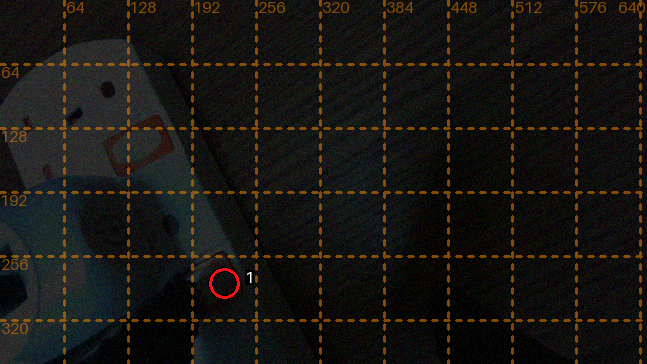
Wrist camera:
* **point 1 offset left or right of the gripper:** 3.1 cm left
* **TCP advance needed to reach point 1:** 1.1 cm
